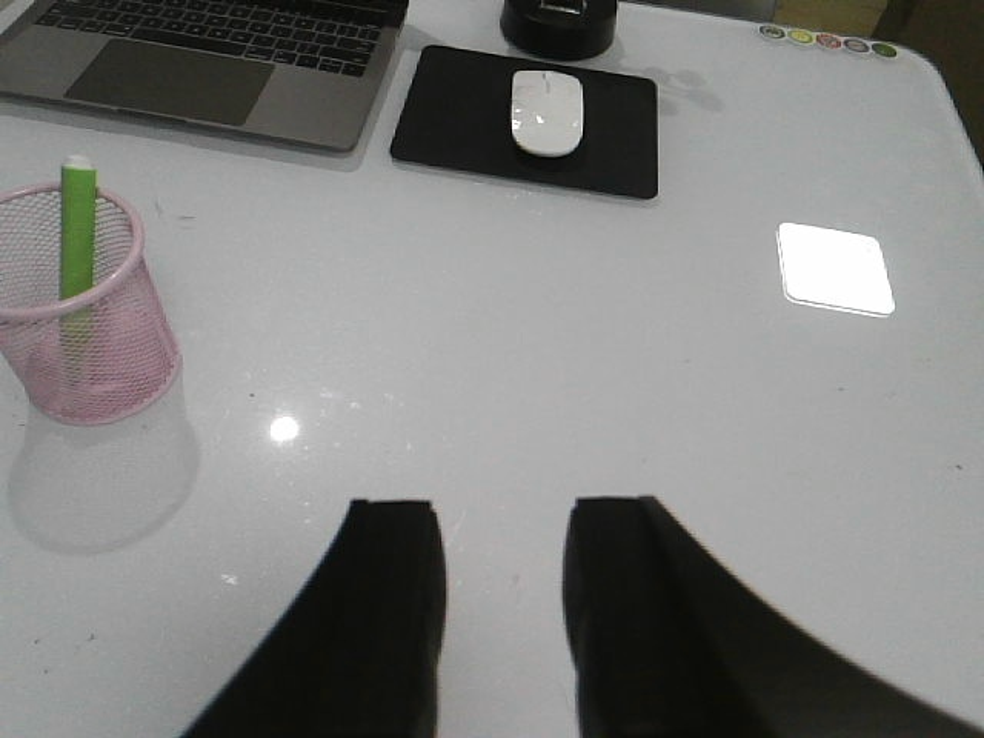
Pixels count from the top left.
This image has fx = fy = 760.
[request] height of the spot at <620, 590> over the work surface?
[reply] approximately 28.4 cm
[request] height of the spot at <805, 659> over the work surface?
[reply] approximately 30.0 cm
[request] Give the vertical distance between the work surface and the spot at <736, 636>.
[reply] approximately 29.7 cm
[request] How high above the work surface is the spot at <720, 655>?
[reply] approximately 29.9 cm
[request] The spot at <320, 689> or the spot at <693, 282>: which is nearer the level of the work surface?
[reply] the spot at <693, 282>
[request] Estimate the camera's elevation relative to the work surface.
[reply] approximately 37.4 cm
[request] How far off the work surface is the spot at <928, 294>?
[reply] approximately 0.0 cm
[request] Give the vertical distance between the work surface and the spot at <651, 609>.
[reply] approximately 28.7 cm
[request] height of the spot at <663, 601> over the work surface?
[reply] approximately 28.6 cm
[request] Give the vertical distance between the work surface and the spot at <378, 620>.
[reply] approximately 28.9 cm
